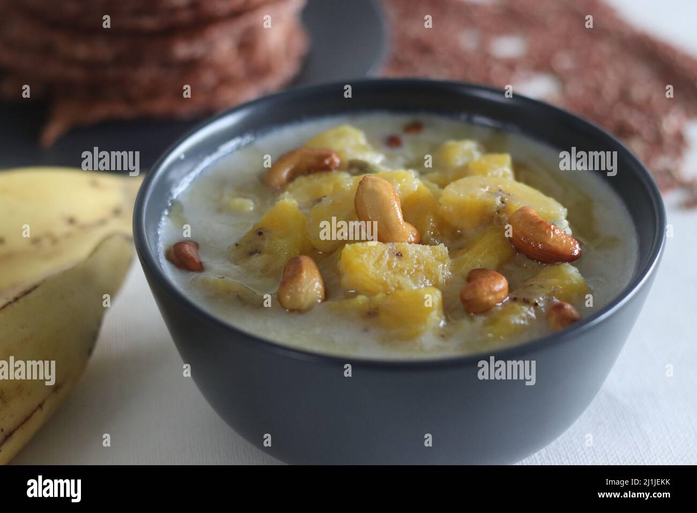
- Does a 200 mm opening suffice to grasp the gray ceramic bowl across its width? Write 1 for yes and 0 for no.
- 1
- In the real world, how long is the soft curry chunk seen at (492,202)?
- 36 mm
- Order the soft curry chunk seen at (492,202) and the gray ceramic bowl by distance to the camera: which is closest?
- The gray ceramic bowl
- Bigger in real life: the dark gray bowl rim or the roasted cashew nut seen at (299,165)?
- The dark gray bowl rim
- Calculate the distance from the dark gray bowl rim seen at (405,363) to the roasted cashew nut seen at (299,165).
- 106 mm
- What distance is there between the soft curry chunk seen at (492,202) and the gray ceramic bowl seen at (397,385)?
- 73 mm
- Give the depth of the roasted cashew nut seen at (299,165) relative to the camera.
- 403 mm
